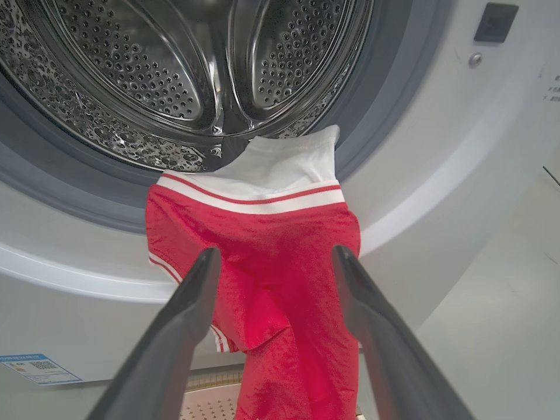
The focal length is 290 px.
Seen from the camera, point column 374, row 191 lies at a depth of 22.4 cm.
The camera sees point column 419, row 91 at a depth of 17.8 cm.
In camera coordinates, point column 542, row 35 has a depth of 15.4 cm.
Looking through the camera, point column 353, row 192 is about 22.9 cm away.
Of point column 383, row 122 and point column 458, row 33, the one with the larger depth is point column 383, row 122.
Measured point to point, point column 353, row 192 and point column 542, row 35 are 14.0 cm apart.
The distance from the camera to point column 508, row 54 is 16.4 cm.
